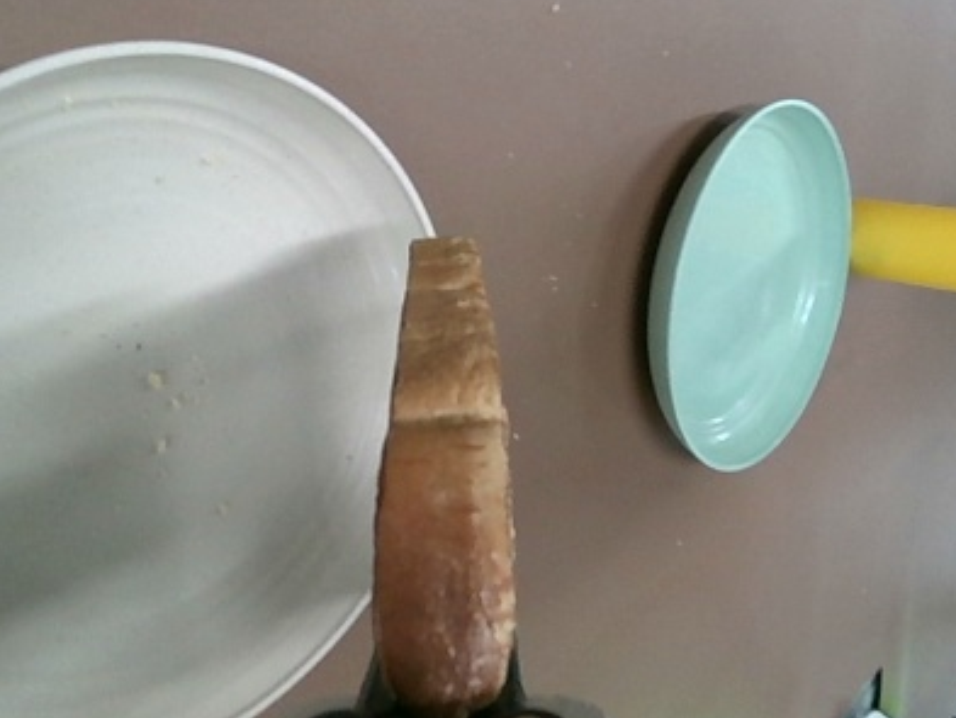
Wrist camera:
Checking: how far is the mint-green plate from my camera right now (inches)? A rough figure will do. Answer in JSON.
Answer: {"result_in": 21}
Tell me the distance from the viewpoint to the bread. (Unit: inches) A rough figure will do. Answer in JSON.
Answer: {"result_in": 5}
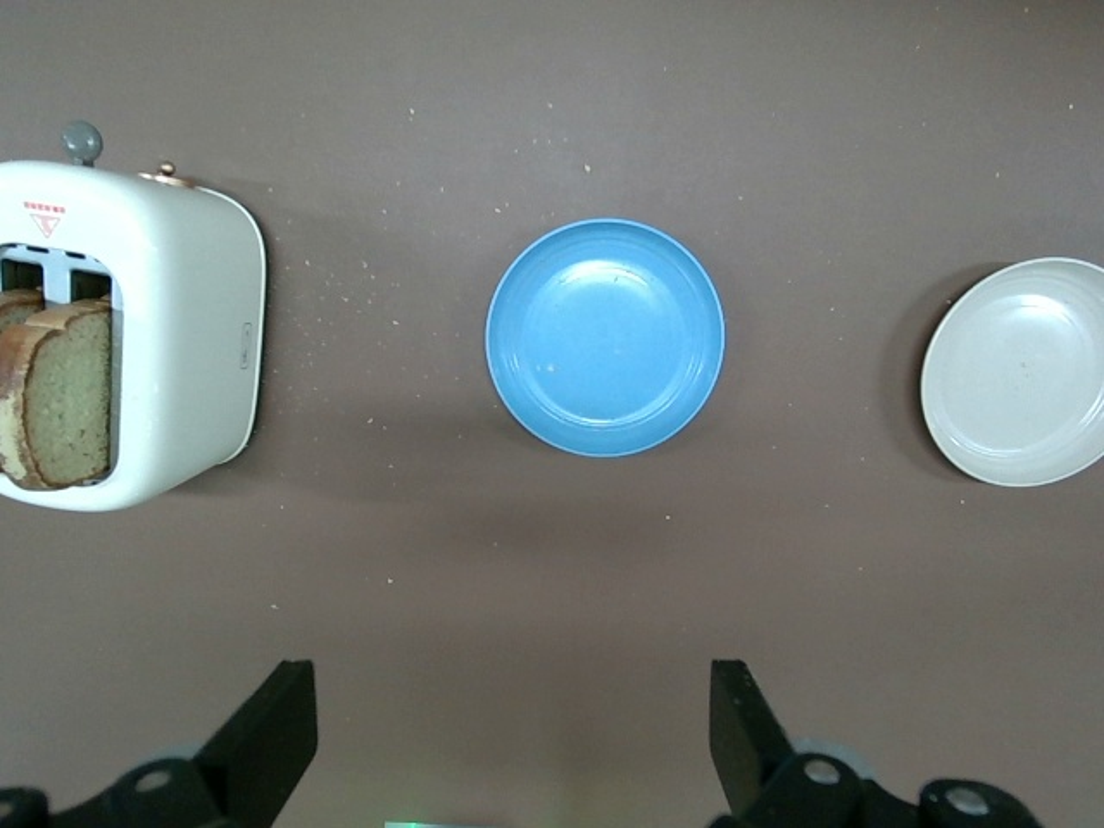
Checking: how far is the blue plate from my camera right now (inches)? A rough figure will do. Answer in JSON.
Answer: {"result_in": 22}
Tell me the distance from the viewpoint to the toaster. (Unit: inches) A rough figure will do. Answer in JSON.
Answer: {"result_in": 16}
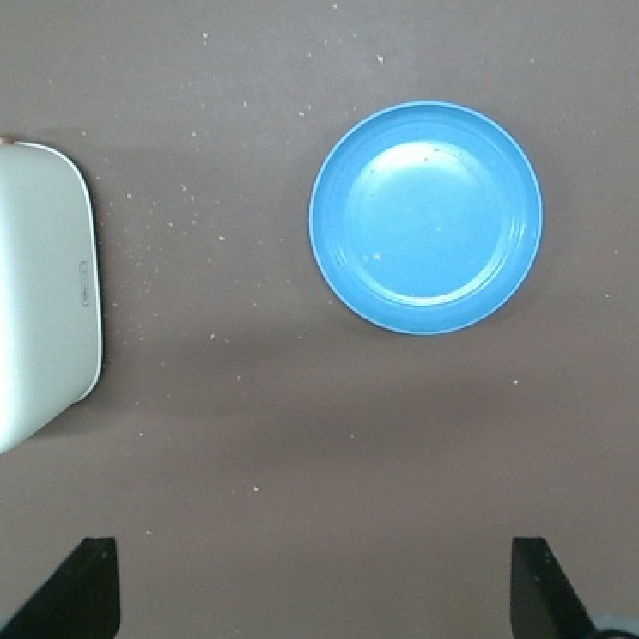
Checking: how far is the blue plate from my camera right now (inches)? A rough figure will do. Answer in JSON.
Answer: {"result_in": 23}
